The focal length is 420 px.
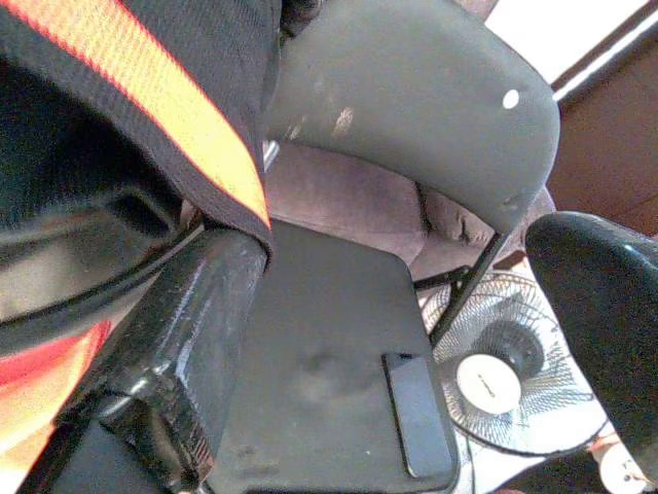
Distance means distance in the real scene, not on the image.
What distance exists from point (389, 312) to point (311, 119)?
0.36 m

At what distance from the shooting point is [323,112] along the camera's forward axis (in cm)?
44.9

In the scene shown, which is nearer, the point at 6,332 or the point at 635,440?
the point at 635,440

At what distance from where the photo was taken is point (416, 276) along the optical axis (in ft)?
2.74

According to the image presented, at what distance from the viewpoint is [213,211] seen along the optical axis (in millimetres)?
89

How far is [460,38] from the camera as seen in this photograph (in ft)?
1.53

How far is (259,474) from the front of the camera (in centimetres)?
43.7

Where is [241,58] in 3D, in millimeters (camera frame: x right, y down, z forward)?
(-26, -53, 120)

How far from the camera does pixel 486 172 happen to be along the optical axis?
58.4 cm

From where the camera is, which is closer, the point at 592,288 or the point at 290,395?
the point at 592,288

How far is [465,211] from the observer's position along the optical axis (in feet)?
2.63

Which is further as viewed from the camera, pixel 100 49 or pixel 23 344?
pixel 23 344

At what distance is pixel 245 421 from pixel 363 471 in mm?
165

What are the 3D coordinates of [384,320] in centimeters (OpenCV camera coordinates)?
(8.6, 12.5, 66.4)

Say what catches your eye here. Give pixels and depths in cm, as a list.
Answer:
- striped cloth [175, 114]: 8.1 cm
- black table [318, 381]: 53.1 cm

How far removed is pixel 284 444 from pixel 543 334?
1.909 ft

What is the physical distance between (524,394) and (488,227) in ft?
1.06

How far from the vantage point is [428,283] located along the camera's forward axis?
788 mm
